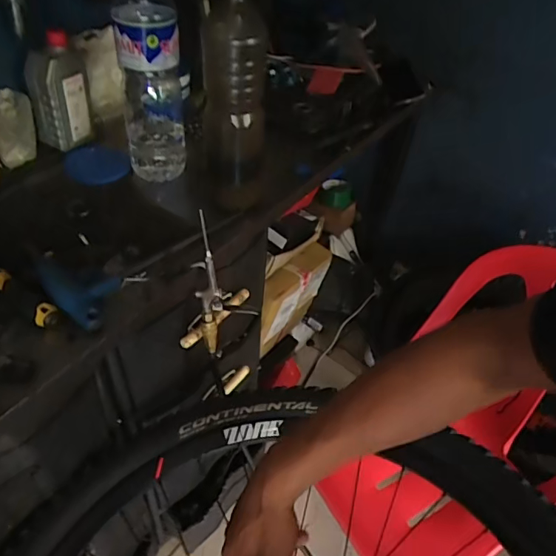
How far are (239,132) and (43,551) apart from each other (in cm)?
58.1

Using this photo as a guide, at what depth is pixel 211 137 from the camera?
67.2 centimetres

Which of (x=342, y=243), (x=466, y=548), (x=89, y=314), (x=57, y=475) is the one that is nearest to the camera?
(x=89, y=314)

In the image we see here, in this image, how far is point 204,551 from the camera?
1130 millimetres

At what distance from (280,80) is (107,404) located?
0.70 metres

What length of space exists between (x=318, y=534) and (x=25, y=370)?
3.321ft

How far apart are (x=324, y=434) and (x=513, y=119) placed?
82.4 cm

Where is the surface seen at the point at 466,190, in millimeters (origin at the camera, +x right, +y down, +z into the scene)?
(426, -198, 1081)

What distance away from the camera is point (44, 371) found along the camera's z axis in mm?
520

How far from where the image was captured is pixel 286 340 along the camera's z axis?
1.38 meters

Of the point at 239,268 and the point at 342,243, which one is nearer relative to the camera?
the point at 239,268

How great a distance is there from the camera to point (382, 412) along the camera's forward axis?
426mm

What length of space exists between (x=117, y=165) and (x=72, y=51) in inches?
7.05

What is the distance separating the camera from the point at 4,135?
2.349ft

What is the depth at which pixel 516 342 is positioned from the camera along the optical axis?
1.221 ft

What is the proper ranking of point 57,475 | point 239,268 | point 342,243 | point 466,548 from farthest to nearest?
point 342,243
point 466,548
point 239,268
point 57,475

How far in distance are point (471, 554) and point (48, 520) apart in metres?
0.66

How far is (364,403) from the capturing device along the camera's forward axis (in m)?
0.43

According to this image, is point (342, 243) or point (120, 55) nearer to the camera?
point (120, 55)

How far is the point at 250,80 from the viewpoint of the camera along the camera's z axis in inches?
23.99

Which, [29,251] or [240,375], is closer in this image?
[29,251]

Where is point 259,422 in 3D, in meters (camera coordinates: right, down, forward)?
(-0.026, 0.204, 0.675)

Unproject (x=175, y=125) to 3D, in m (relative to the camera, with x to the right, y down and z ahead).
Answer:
(-0.168, -0.250, 0.786)
